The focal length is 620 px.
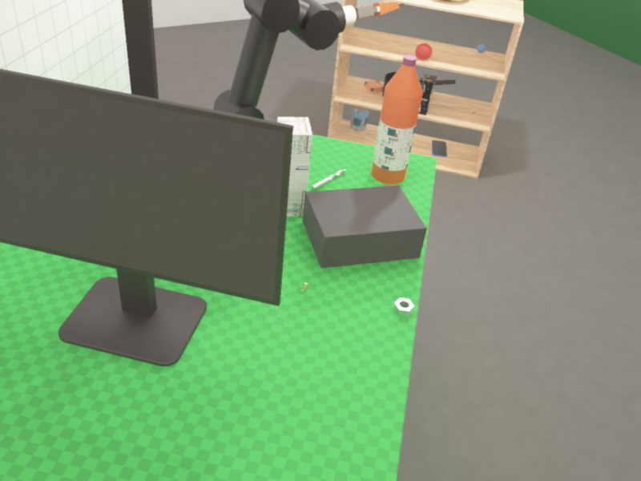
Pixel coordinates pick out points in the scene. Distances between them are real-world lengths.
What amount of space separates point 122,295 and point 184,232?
219 millimetres

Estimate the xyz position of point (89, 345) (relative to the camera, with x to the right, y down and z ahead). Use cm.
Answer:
(-38.9, 17.7, 104.2)

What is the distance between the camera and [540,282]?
2.421 metres

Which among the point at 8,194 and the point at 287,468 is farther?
the point at 8,194

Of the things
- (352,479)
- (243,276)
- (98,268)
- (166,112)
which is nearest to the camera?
(166,112)

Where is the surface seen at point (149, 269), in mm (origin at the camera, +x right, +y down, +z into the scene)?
(-281, 48, 1017)

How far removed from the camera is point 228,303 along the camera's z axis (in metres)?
1.164

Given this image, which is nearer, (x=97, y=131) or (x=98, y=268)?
(x=97, y=131)

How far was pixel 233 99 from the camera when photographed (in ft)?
4.697

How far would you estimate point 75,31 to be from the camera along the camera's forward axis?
143.2 cm

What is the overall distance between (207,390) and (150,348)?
13.0 cm

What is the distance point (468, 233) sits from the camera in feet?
8.639

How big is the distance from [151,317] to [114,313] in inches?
2.67

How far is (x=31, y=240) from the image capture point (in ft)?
3.409

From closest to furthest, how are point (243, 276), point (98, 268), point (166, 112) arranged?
point (166, 112)
point (243, 276)
point (98, 268)

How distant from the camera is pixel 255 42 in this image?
136.1 centimetres

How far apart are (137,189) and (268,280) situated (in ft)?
0.788

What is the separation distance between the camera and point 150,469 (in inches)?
34.89

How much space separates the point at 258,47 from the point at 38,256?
636mm

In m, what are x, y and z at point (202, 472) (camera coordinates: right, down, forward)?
(-0.170, 0.333, 0.890)

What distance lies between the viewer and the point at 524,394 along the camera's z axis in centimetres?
197.2

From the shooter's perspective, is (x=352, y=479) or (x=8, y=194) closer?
(x=352, y=479)

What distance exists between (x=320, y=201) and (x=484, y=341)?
1.091m
